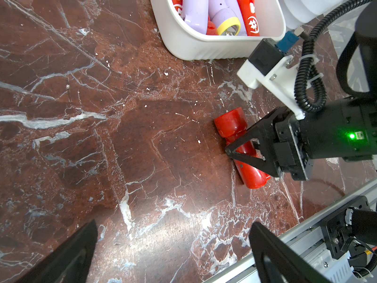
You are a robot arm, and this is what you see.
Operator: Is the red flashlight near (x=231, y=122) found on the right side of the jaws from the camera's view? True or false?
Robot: True.
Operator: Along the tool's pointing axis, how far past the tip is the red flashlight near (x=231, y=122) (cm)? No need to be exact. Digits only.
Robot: 17
